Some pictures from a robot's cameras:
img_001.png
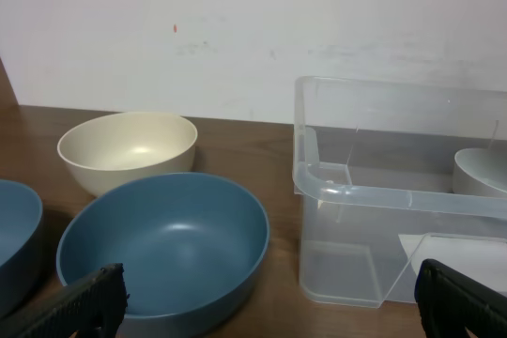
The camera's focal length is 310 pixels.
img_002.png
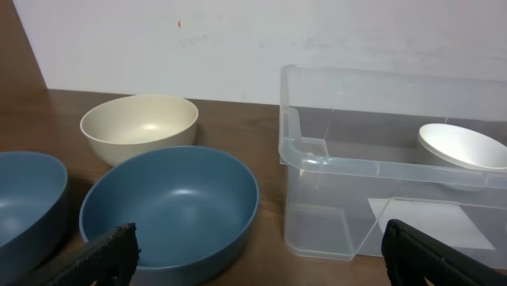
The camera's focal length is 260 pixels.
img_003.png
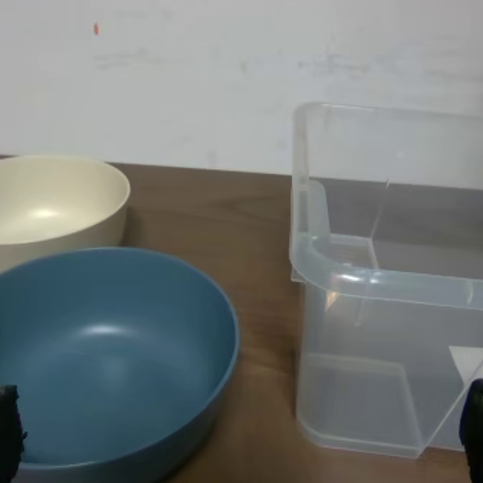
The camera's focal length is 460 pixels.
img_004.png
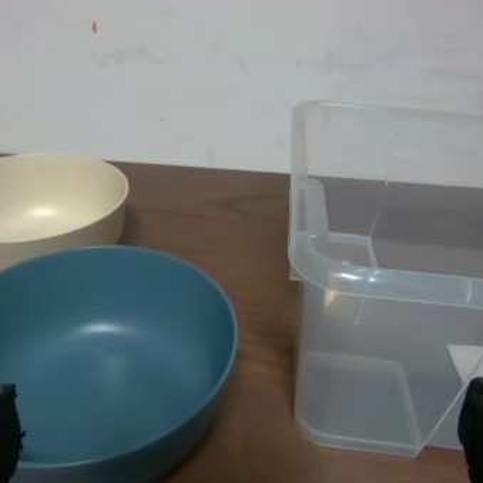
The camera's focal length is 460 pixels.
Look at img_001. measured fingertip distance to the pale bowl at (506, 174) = 42.1 centimetres
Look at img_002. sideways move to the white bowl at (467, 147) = Right 31.1 centimetres
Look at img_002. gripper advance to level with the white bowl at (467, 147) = 26.1 centimetres
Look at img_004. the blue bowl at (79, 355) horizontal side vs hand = Left
